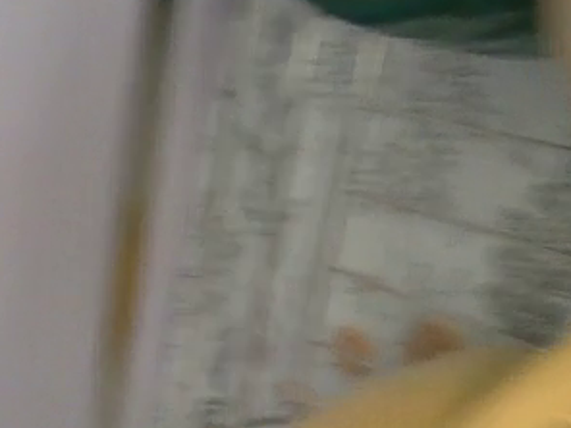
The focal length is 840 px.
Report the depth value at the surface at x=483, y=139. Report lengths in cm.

Close to 30.6 cm.

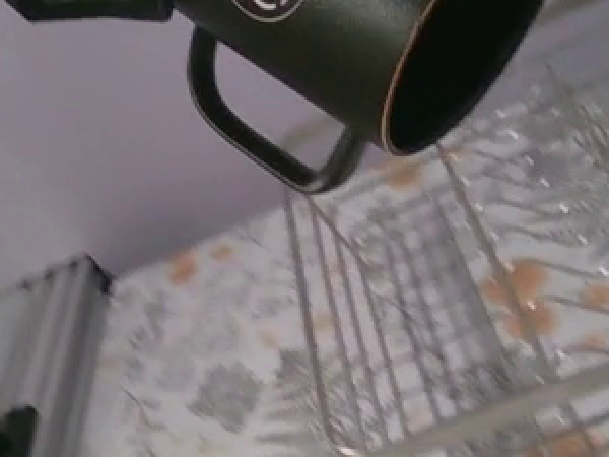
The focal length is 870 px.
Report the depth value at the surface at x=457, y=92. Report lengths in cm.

Close to 28.9 cm.

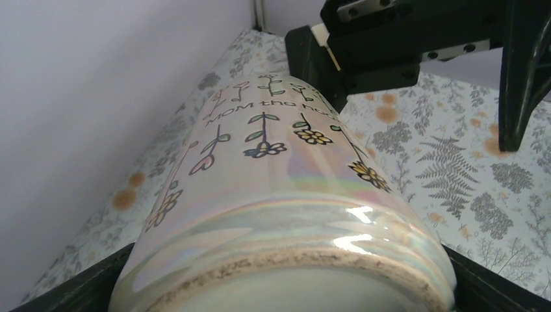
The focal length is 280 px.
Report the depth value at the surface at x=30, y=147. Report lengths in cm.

Close to 34.8 cm.

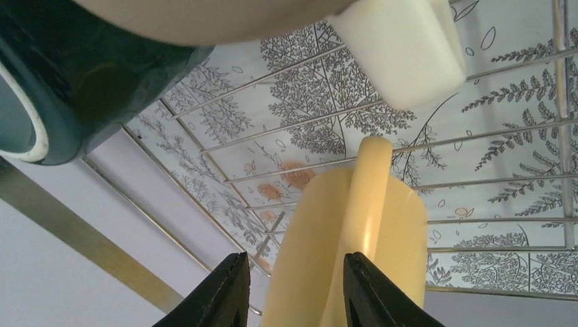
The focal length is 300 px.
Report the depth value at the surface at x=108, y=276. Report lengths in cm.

Close to 23.5 cm.

